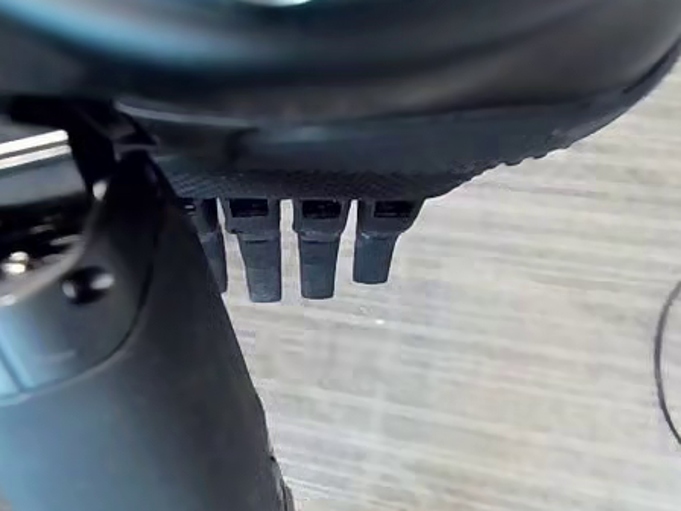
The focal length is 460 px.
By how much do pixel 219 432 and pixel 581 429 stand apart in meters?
0.66

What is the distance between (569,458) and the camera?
59.0cm

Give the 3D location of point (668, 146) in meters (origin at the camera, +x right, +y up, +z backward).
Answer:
(0.492, 0.163, -0.743)

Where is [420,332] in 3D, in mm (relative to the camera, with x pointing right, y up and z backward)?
(110, -107, -645)

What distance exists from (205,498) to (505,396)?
2.019 feet

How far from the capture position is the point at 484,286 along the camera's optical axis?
66.5cm

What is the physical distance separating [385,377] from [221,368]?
0.59 m

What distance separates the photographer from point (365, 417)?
610 millimetres

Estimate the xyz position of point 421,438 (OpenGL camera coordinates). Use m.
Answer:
(0.105, -0.239, -0.599)

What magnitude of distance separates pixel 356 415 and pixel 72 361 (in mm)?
604

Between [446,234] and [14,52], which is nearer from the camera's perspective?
[14,52]

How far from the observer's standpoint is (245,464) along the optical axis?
7.2cm

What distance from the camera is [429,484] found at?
0.58 meters

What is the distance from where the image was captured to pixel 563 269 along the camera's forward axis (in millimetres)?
674

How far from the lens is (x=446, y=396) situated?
616mm

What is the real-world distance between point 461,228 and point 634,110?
1.107 ft

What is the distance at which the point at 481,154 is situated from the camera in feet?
0.23

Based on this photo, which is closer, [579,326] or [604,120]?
[604,120]

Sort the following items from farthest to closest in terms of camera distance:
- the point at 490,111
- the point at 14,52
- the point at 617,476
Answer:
the point at 617,476 → the point at 490,111 → the point at 14,52

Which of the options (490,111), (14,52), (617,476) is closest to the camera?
(14,52)

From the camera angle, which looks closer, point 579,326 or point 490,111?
point 490,111

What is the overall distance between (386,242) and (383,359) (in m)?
0.50

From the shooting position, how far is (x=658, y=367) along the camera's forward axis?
0.63m
